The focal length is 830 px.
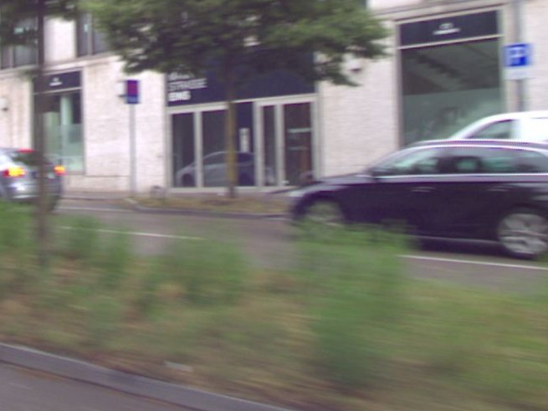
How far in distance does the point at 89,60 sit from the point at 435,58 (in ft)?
36.7

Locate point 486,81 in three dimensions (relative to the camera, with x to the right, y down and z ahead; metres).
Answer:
(5.84, -3.46, 25.03)

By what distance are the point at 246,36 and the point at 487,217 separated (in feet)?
24.5

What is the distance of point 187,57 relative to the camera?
18.7 m

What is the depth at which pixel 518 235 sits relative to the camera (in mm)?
10981

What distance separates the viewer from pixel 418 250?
6.19 m

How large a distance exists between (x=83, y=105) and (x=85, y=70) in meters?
5.77

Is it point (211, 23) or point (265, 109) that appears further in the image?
point (265, 109)

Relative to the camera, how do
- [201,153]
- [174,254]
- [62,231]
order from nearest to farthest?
[174,254] → [62,231] → [201,153]

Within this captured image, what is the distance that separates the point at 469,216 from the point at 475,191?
31cm

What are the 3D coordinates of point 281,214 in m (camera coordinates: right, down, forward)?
(0.09, 0.17, 15.99)

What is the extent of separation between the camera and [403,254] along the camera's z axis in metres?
5.99

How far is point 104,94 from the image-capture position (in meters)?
27.8

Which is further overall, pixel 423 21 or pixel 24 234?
pixel 423 21

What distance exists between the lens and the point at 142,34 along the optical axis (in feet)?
56.7

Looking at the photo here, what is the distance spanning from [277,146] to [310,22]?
345 inches

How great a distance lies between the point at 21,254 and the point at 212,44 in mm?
8811

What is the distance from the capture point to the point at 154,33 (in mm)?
16582

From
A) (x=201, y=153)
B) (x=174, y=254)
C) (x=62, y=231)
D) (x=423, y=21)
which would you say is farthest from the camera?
(x=201, y=153)

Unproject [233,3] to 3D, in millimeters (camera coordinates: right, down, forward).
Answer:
(-748, -3680, 15618)

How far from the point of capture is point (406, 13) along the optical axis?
73.2 ft

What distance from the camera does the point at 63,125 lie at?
29377 millimetres
